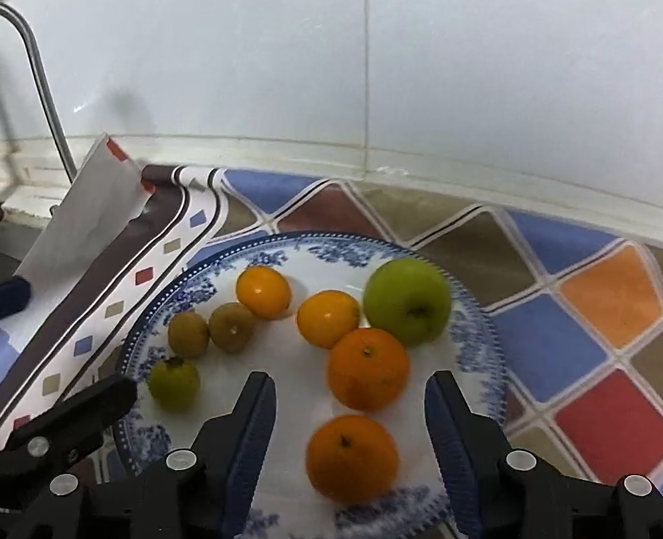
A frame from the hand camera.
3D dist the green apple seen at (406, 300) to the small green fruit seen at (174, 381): 12.6 cm
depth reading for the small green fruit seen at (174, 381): 19.4 cm
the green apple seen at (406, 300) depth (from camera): 20.9 cm
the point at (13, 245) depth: 37.4 cm
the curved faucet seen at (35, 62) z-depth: 21.5 cm
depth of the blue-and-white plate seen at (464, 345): 22.1 cm
